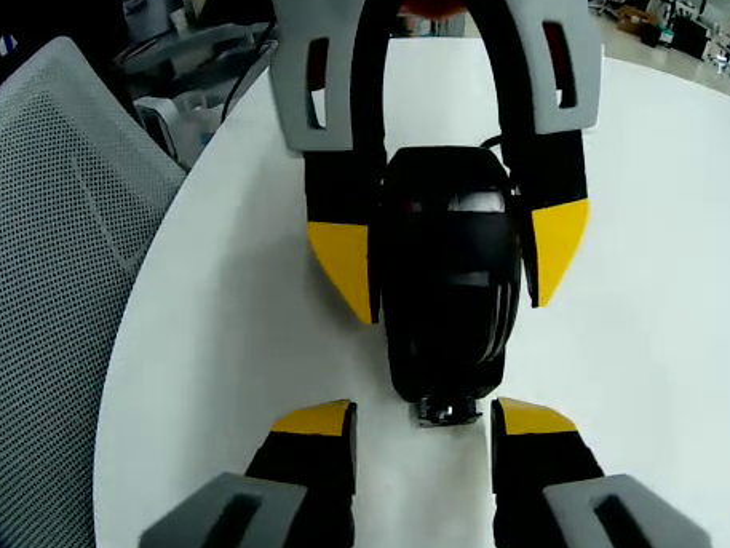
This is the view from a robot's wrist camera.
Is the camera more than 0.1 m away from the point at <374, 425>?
Yes

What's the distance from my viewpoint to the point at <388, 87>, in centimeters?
Approx. 29.7 cm

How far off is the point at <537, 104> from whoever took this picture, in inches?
Approx. 2.9 in

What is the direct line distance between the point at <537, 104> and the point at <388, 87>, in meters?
Approx. 0.263 m

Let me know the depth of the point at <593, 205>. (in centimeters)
Approx. 18.8 cm

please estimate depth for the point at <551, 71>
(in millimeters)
Approx. 69 mm

